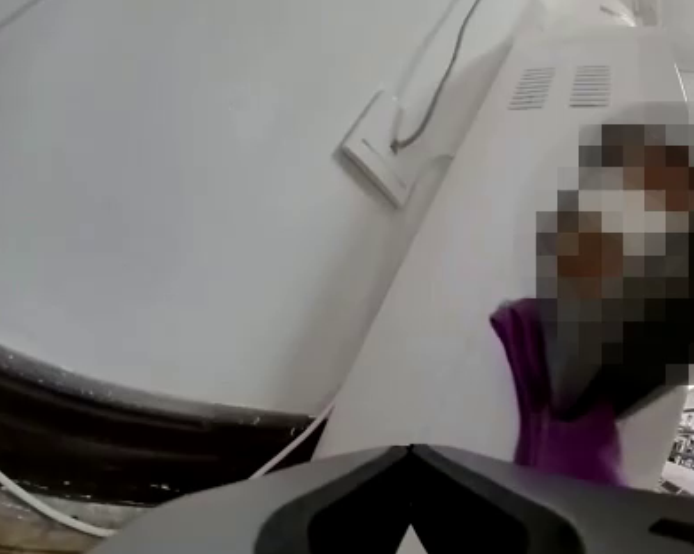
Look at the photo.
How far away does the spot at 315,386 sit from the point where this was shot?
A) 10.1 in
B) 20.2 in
A
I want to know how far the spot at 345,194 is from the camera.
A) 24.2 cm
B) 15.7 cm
A
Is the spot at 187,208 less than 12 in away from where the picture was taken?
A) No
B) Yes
B
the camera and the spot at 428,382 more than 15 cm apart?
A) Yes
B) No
A
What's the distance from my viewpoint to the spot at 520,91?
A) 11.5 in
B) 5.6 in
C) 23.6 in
A
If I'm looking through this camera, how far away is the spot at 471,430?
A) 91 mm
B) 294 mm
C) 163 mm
C
